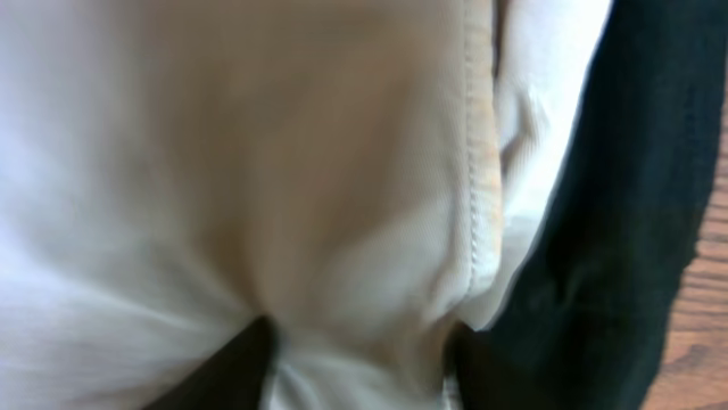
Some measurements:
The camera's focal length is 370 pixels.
(1) Determine the left-right offset of the black garment seen at (580, 329) from the fingertips.
A. 6.2 centimeters to the right
B. 6.2 centimeters to the left
Solution: A. 6.2 centimeters to the right
(2) tcp to the black garment seen at (580, 329) along the approach axis, how far
Solution: 0.8 centimeters
